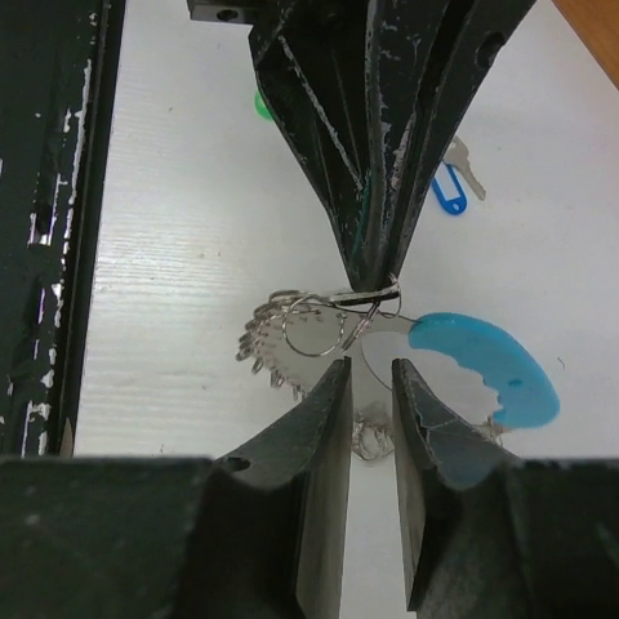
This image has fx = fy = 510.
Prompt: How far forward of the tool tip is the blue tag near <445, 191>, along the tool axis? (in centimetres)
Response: Something like 21.1 cm.

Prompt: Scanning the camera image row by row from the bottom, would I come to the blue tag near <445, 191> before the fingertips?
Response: No.

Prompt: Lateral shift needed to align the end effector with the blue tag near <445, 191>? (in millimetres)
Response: 50 mm right, approximately.

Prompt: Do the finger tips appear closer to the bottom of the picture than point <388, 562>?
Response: No.

